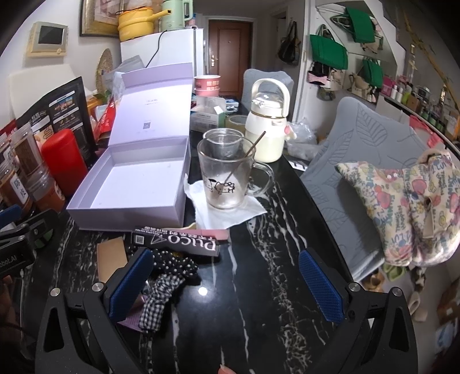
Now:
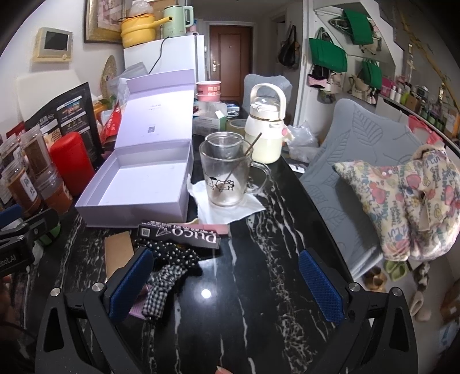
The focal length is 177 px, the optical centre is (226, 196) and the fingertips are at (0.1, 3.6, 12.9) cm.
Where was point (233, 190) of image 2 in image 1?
[233, 192]
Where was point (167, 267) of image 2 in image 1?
[163, 277]
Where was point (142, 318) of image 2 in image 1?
[138, 330]
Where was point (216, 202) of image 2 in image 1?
[214, 204]
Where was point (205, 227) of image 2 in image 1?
[204, 232]
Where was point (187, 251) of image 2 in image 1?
[184, 260]
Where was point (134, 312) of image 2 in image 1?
[130, 323]
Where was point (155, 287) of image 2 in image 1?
[151, 299]
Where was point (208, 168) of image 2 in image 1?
[206, 168]
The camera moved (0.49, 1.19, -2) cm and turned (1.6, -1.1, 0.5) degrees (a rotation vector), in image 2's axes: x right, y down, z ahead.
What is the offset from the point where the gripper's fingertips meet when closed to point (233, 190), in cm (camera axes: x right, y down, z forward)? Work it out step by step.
Same point in image 1: (233, 192)
Lens distortion: small
With the camera's turn undone = (233, 192) rotated by (-1.6, 1.1, -0.5) degrees = (236, 197)
Disparity in y = 197 - 190 = 7 px, too small to triangulate
Depth ≈ 29.1 cm
Right of the camera = (x - centre x) × depth / focal length = (233 - 226) × 29.1 / 177 = 1.2 cm
Down from the camera = (y - centre y) × depth / focal length = (190 - 196) × 29.1 / 177 = -1.0 cm
From the fingertips = (right, down, depth) - fingertips = (1.2, -1.0, 29.1) - (0.1, 3.6, 12.9) = (1.1, -4.6, 16.2) cm
Between the fingers? no
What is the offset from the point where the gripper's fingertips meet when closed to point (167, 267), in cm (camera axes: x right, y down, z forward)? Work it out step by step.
Same point in image 1: (163, 277)
Lens distortion: too large to triangulate
Depth ≈ 20.7 cm
Right of the camera ≈ -7.6 cm
Down from the camera ≈ 9.2 cm
From the fingertips = (right, down, depth) - fingertips = (-7.6, 9.2, 20.7) - (0.1, 3.6, 12.9) = (-7.7, 5.6, 7.8) cm
Between the fingers? no
